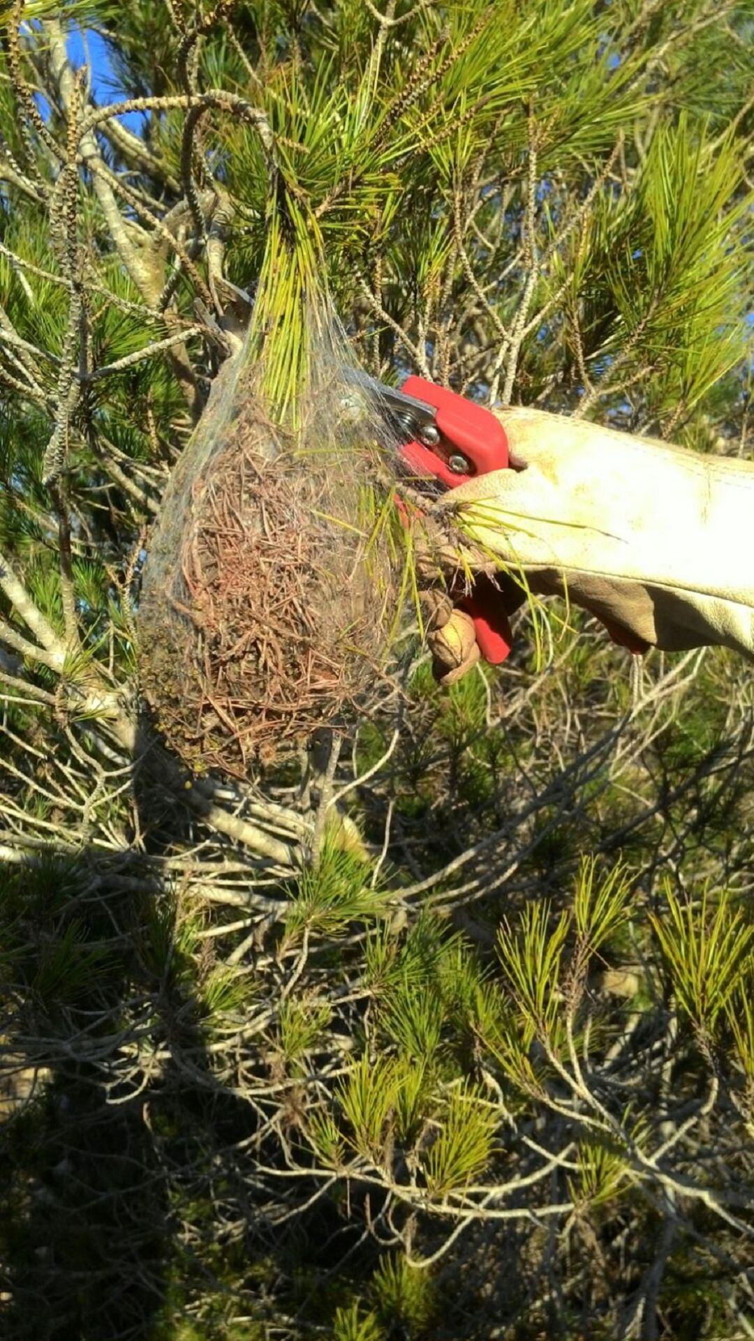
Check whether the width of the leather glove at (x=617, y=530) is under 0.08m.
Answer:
No.
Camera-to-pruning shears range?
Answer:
0.766m.
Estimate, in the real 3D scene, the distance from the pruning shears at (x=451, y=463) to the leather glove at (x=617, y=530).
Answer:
0.089m.
